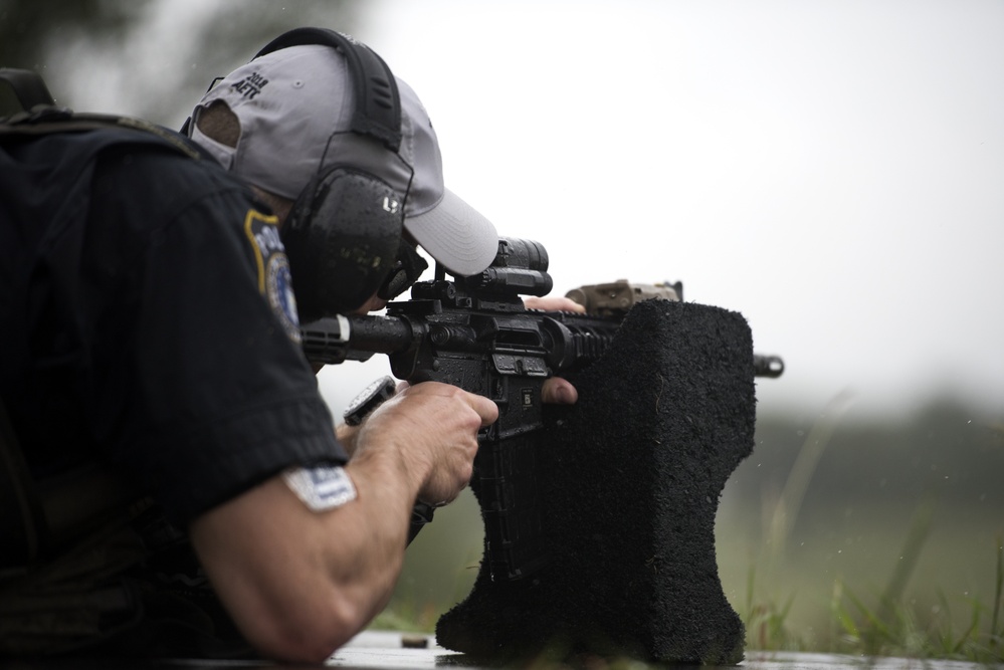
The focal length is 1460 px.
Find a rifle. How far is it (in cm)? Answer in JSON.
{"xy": [497, 371], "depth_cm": 133.5}
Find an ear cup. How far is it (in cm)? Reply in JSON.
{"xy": [341, 241], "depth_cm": 101.1}
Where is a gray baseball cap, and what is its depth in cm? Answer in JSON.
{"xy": [320, 117], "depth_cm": 102.6}
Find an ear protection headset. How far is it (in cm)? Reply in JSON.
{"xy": [353, 195], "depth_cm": 101.1}
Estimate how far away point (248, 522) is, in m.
0.854
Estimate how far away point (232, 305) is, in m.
0.867
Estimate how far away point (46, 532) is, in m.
0.901
